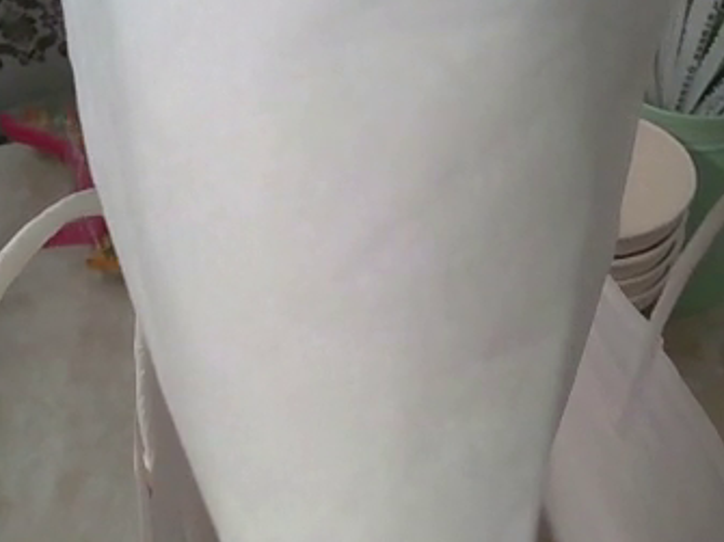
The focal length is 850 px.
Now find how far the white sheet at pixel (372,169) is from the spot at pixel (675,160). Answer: 0.378 m
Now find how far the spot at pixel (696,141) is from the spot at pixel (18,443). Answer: 0.418 m
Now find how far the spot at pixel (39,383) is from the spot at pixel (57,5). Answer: 0.318 m
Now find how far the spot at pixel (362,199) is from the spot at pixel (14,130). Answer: 0.693 m
